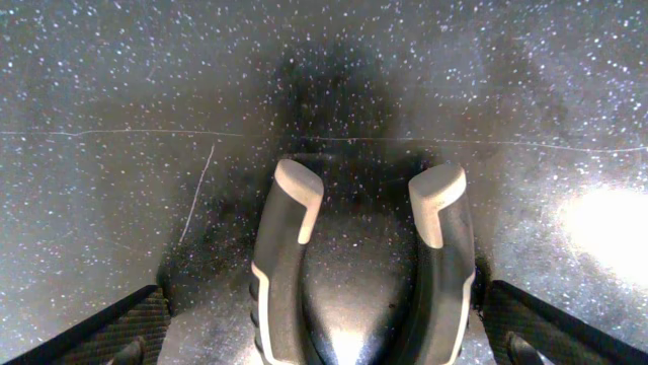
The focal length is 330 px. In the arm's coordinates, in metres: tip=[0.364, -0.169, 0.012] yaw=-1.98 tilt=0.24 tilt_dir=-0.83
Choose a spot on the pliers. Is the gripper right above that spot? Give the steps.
Pliers: pixel (289, 252)
Spot straight below the gripper: (317, 302)
Gap right in the picture ≈ -0.007 m
Gap up in the picture ≈ 0.024 m
Picture right, in the arm's axes = (cos(yaw), sin(yaw)) = (cos(-1.98), sin(-1.98)) = (-0.398, -0.917)
Picture up, in the arm's axes = (-sin(yaw), cos(yaw)) = (0.917, -0.398)
Move = gap right × picture right + gap up × picture up = -0.007 × (-0.398, -0.917) + 0.024 × (0.917, -0.398) = (0.025, -0.003) m
New position = tip + move = (0.364, -0.169) + (0.025, -0.003) = (0.389, -0.172) m
Length of the move = √(0.025² + (-0.003)²) = 0.025 m
Lined up (within 0.02 m)? 0.025 ≥ 0.02, so no
